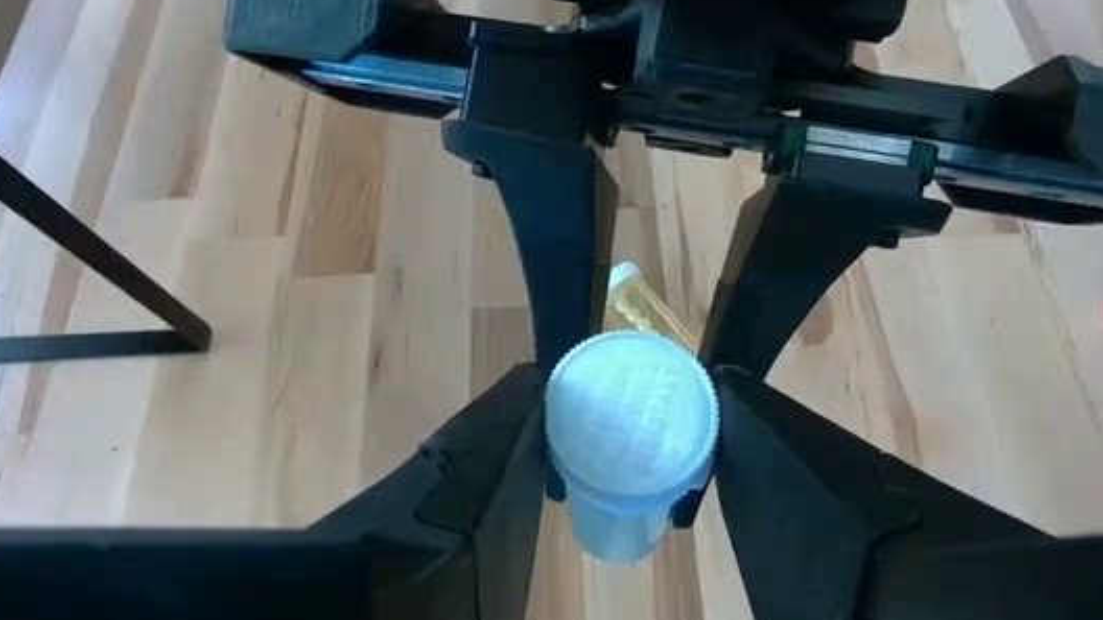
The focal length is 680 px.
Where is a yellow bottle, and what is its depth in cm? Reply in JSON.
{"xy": [636, 305], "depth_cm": 29.3}
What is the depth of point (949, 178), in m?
0.123
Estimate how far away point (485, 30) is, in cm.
11.7
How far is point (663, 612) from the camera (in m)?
0.246
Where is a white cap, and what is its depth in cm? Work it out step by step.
Pixel: (629, 393)
Edge pixels: (631, 330), (631, 512)
Size in pixels = 512 - 330 = 182 px
True size ~ 2.5 cm
Depth = focal length * true size / size in pixels = 680 * 2.5 / 182 = 9.3 cm
